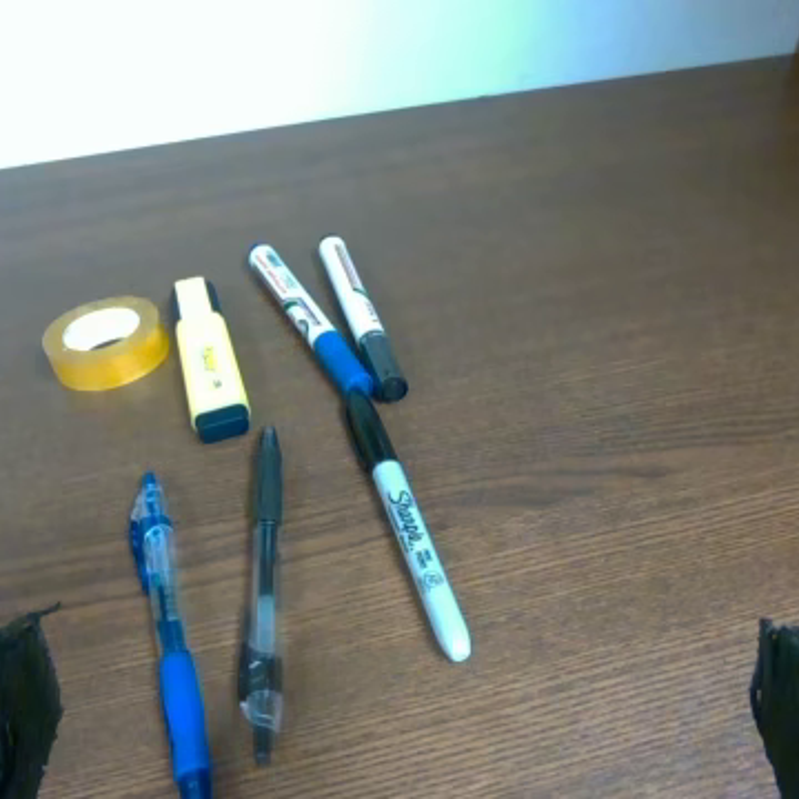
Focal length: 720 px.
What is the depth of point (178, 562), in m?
0.276
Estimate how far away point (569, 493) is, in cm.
29.4
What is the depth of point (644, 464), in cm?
30.3
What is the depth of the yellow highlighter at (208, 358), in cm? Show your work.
Actual span ≈ 2.6 cm
Edge pixels: (180, 364), (234, 353)
Span in the image = √((234 - 180)² + (364 - 353)²) = 55 px
Distance from the camera = focal length × actual span / span in the image = 720 × 2.6 / 55 = 34.0 cm
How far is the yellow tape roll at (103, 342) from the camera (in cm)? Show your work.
Actual span ≈ 5.3 cm
Edge pixels: (51, 363), (158, 325)
Span in the image = √((158 - 51)² + (363 - 325)²) = 114 px
Distance from the camera = focal length × actual span / span in the image = 720 × 5.3 / 114 = 33.5 cm
